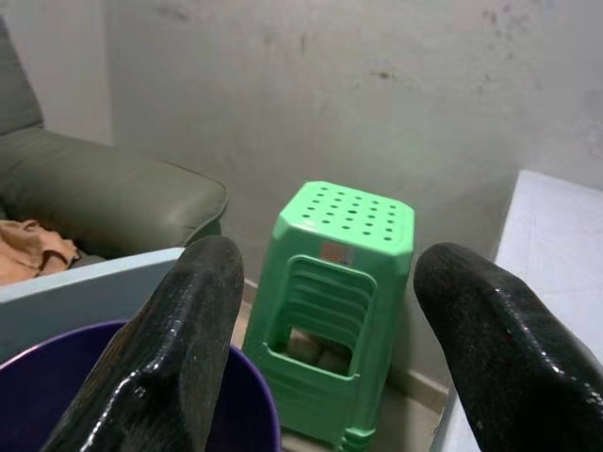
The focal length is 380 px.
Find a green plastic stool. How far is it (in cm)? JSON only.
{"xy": [343, 234], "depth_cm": 70.2}
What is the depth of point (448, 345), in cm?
8.6
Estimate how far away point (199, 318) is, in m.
0.07
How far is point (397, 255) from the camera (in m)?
0.68
